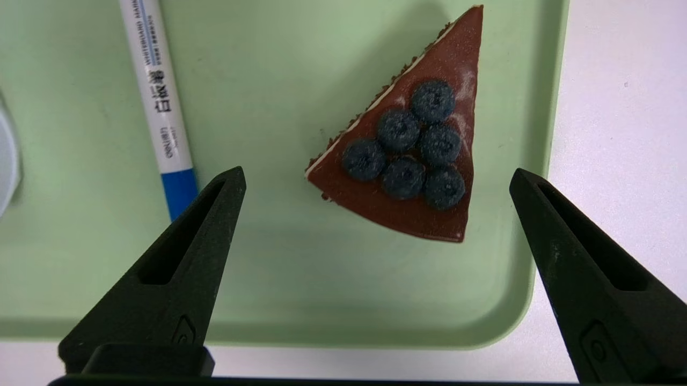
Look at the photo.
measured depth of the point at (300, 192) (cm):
18.5
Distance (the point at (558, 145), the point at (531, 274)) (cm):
7.0
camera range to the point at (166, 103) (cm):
16.3
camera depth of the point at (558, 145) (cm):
17.8
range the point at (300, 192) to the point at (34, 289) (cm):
16.8
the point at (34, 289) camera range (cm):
20.1
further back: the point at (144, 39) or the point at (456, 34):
point at (144, 39)
